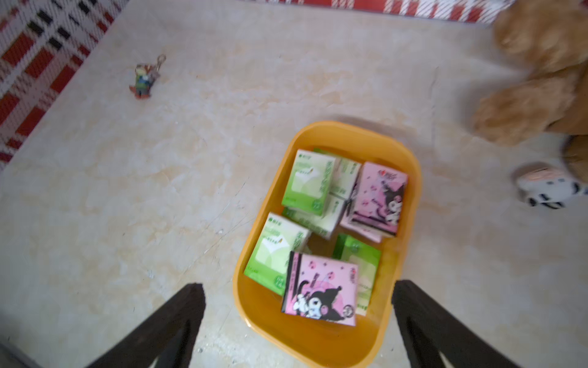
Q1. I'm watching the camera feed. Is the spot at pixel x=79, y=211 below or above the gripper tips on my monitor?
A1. Above

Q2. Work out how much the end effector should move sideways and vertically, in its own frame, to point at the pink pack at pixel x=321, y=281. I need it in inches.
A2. 1.1 to the right, then 3.9 down

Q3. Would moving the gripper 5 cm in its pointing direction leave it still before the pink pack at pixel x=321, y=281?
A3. Yes

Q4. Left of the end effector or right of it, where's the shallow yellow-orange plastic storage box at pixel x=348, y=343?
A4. right

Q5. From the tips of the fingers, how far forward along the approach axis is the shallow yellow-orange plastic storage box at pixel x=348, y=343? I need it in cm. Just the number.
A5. 7.1

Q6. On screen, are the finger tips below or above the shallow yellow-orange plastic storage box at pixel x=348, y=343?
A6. Above

